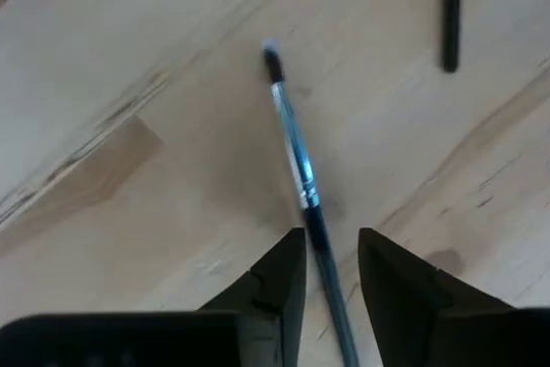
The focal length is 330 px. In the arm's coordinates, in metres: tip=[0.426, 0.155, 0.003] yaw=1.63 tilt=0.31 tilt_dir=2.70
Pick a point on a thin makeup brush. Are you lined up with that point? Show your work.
Thin makeup brush: pixel (301, 173)
Spot straight below the gripper: (333, 236)
Gap right in the picture ≈ -0.012 m
Gap up in the picture ≈ 0.022 m
Picture right, in the arm's axes = (cos(yaw), sin(yaw)) = (cos(1.63), sin(1.63)) = (-0.059, 0.998)
Picture up, in the arm's axes = (-sin(yaw), cos(yaw)) = (-0.998, -0.059)
Move = gap right · picture right + gap up · picture up = -0.012 · (-0.059, 0.998) + 0.022 · (-0.998, -0.059) = (-0.021, -0.013) m
New position = tip + move = (0.426, 0.155) + (-0.021, -0.013) = (0.405, 0.142) m
Distance to move = √((-0.021)² + (-0.013)²) = 0.025 m
Lined up (within 0.02 m)? 0.025 ≥ 0.02, so no
